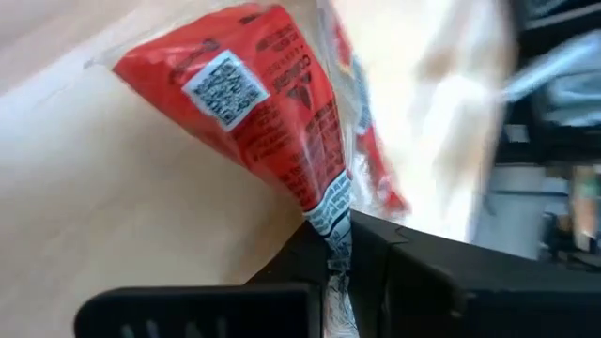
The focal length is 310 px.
- Compute the depth of pixel (74, 51) in camera coordinates. Use m.
- Around 0.118 m.
- At what distance from the camera does pixel (118, 147) appear? Use m.
- Around 0.128 m.
- Please tell me the depth of pixel (130, 186) as seen from the camera. Use m.
- Around 0.131 m.
